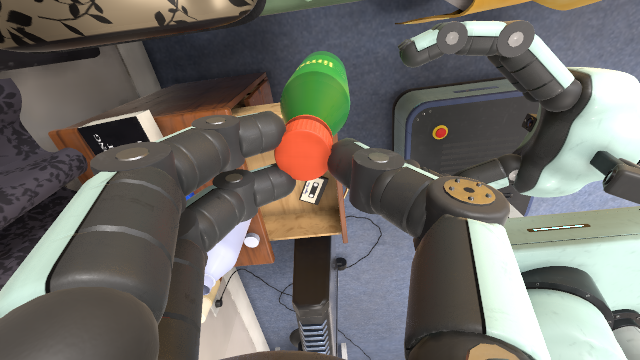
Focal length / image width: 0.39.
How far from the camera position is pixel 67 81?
0.688m

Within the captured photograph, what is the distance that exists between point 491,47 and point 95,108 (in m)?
0.965

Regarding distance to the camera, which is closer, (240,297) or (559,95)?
(559,95)

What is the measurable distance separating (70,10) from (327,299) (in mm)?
743

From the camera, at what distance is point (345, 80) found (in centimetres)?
23.7

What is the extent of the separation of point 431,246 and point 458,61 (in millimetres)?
1130

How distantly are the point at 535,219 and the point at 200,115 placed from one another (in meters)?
0.646

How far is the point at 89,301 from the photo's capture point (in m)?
0.042

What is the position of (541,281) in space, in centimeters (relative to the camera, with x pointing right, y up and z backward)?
(33.5, -15.3, -39.9)

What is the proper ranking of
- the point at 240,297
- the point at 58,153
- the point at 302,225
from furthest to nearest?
the point at 240,297, the point at 302,225, the point at 58,153

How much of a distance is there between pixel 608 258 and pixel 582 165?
0.339 meters

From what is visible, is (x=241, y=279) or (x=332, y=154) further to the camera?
(x=241, y=279)

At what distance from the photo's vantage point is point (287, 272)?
1574 millimetres

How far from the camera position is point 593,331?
0.346m

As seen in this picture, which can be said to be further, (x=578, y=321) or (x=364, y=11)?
(x=364, y=11)

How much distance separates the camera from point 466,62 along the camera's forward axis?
0.990 metres

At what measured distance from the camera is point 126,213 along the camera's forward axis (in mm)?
61

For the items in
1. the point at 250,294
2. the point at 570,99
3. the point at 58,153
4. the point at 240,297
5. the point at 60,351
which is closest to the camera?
the point at 60,351

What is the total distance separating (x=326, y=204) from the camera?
0.846m

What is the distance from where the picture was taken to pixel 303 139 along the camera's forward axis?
0.138 meters

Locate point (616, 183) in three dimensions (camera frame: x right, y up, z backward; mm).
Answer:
(192, -2, -171)

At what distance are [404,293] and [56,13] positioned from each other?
1842mm

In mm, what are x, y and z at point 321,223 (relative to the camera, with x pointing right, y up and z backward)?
(5, -132, -803)
